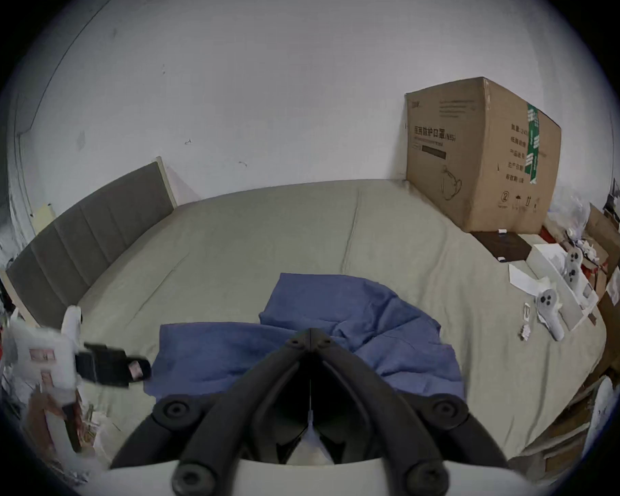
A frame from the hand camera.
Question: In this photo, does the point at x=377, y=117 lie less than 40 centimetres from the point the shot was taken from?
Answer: no

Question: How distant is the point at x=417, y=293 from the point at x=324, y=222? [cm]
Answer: 36.5 centimetres

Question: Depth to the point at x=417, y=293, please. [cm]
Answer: 33.8 centimetres

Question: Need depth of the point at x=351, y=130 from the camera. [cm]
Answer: 87.4 centimetres

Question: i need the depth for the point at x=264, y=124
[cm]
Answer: 86.9 centimetres

